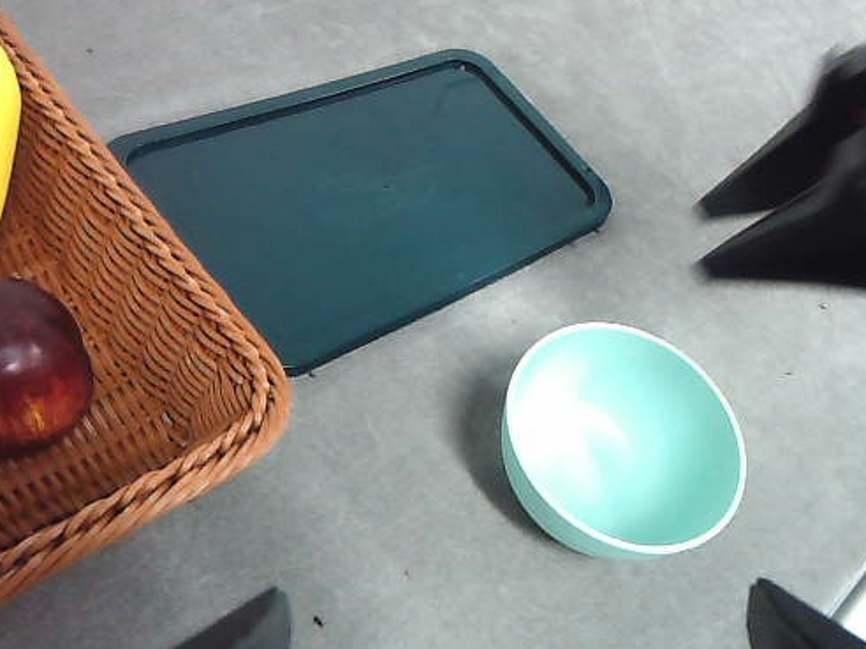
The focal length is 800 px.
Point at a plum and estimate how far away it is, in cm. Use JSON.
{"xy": [13, 363], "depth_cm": 28.1}
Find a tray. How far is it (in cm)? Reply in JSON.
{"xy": [358, 194], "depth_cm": 45.9}
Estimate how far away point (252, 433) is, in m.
0.301
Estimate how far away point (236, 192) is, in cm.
43.2
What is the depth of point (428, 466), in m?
0.390
